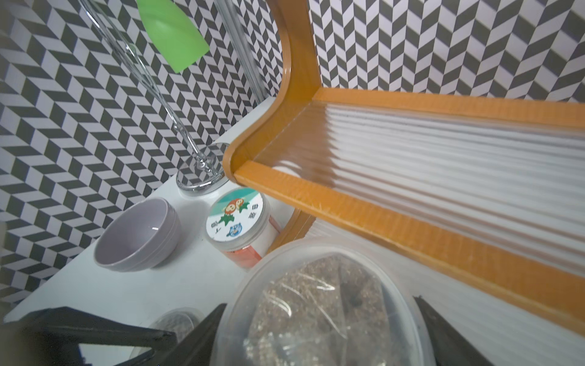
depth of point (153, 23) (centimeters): 33.2
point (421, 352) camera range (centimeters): 6.8
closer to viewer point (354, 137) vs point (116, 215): point (354, 137)
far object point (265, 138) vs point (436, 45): point (436, 45)
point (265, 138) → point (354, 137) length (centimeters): 8.3
